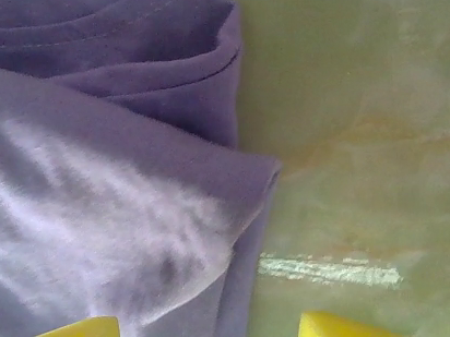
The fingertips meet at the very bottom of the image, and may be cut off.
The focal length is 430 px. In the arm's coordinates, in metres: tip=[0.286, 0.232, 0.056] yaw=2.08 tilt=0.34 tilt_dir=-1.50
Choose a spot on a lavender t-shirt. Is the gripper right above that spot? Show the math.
Lavender t-shirt: pixel (49, 175)
Where the gripper would land: (246, 253)
Error right in the picture: about -0.042 m
Error up in the picture: about 0.031 m
Picture right, in the arm's axes = (cos(yaw), sin(yaw)) = (cos(2.08), sin(2.08)) = (-0.487, 0.873)
Picture up, in the arm's axes = (-sin(yaw), cos(yaw)) = (-0.873, -0.487)
Move = error right * picture right + error up * picture up = -0.042 * (-0.487, 0.873) + 0.031 * (-0.873, -0.487) = (-0.007, -0.052) m
New position = tip + move = (0.286, 0.232) + (-0.007, -0.052) = (0.279, 0.180) m
Length of the move = sqrt((-0.007)^2 + (-0.052)^2) = 0.052 m
Lined up (within 0.02 m)? 0.052 >= 0.02, so no
